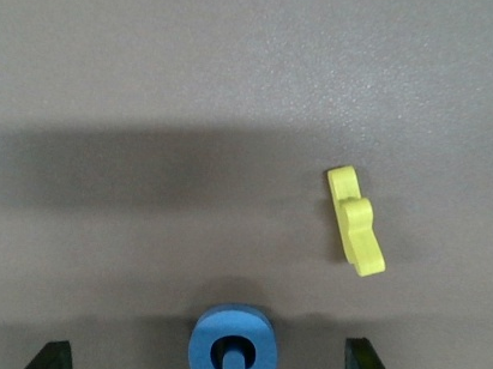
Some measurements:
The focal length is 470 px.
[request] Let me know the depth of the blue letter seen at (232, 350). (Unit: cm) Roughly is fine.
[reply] 16 cm
